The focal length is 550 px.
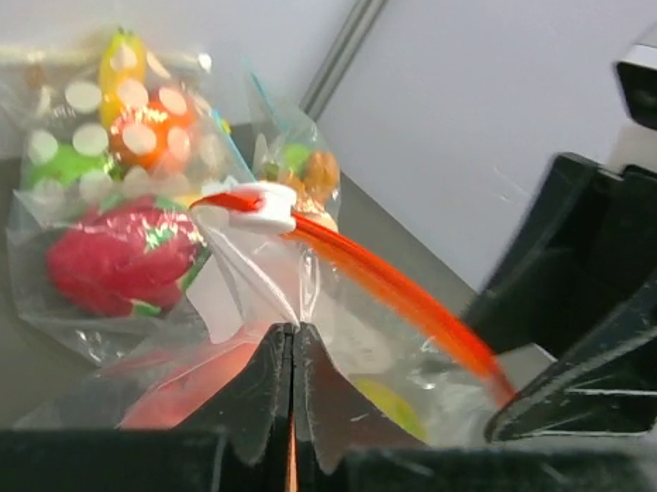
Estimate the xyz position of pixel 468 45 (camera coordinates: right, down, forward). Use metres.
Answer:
(0.192, -0.275, 0.780)

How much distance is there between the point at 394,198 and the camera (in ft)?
2.930

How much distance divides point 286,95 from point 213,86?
17.9 cm

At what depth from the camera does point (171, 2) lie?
21.82 inches

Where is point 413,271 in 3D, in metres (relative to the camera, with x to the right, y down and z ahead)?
(0.114, 0.035, 0.757)

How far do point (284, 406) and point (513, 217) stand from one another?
2.523 ft

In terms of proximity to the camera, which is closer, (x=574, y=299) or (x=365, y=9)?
(x=574, y=299)

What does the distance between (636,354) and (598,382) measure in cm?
2.1

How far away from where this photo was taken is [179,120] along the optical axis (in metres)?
0.502

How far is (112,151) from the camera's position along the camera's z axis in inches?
17.95

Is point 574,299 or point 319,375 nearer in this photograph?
point 319,375

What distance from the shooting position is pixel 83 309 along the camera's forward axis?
40.8cm

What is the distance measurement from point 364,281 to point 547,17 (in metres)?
0.679

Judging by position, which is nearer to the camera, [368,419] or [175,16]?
[368,419]

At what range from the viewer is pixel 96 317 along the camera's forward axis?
0.409m

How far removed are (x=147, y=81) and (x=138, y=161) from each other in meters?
0.080

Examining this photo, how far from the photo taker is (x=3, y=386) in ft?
1.179

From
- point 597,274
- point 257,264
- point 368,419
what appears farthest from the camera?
point 597,274

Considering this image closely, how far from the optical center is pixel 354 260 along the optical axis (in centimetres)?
17.1

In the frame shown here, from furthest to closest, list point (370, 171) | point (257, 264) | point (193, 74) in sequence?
point (370, 171)
point (193, 74)
point (257, 264)

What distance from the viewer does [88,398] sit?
0.377 metres

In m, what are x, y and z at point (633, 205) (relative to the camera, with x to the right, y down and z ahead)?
(0.134, -0.018, 0.251)

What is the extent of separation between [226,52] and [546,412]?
0.582 m
